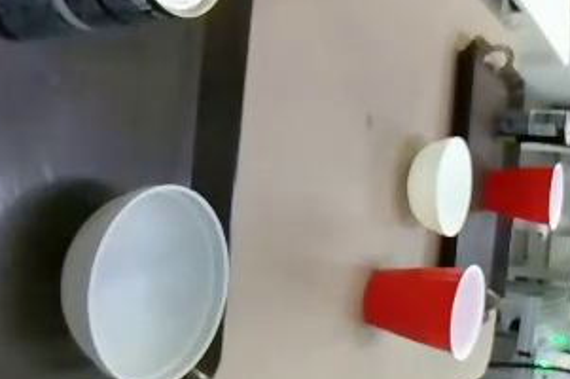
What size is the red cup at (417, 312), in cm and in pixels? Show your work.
True span: about 12.8 cm
Endpoints: (364, 312), (481, 312)
Apparent span = 481 - 364 = 117 px
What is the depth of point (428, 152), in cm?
74.8
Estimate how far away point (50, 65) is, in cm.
33.9
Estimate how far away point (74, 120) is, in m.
0.361
